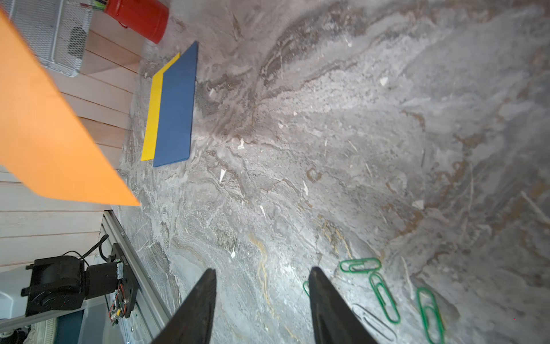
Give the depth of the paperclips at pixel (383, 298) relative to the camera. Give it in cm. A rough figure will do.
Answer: 13cm
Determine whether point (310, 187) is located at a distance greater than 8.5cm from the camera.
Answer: yes
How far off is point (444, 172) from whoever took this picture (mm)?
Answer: 117mm
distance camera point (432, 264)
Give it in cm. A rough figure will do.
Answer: 12cm
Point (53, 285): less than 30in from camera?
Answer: yes
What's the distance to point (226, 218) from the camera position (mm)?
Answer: 246mm
